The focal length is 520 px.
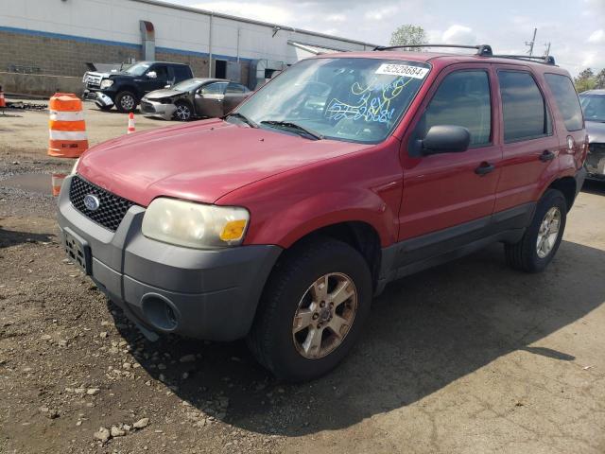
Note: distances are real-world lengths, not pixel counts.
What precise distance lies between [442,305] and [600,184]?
8157mm

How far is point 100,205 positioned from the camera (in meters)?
2.79

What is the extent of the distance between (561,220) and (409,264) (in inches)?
98.6

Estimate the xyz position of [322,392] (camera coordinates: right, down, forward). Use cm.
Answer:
(11, 92, 288)

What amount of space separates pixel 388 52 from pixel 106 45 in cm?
2837

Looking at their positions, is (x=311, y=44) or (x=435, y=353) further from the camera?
(x=311, y=44)

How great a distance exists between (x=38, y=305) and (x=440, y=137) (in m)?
2.80

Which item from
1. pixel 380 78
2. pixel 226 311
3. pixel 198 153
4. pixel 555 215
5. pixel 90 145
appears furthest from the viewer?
pixel 90 145

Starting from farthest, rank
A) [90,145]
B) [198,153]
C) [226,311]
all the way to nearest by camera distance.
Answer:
[90,145] > [198,153] > [226,311]

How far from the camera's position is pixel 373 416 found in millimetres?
2711

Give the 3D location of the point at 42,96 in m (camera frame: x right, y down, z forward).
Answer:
(-11.25, -5.66, 22.36)

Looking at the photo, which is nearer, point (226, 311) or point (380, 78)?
point (226, 311)

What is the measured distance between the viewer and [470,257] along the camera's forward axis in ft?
17.4

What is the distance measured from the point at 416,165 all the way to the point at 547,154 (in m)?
1.89

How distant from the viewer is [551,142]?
453 cm

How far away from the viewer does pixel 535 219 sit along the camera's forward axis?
4.67 m

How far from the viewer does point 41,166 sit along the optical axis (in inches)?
293

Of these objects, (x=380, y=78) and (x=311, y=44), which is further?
(x=311, y=44)

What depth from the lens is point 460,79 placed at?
143 inches

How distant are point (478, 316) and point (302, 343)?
69.1 inches

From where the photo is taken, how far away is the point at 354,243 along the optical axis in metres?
3.14

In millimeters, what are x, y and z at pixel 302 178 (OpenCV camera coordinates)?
(-2, -246, 2619)

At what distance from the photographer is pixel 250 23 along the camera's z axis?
35.2m
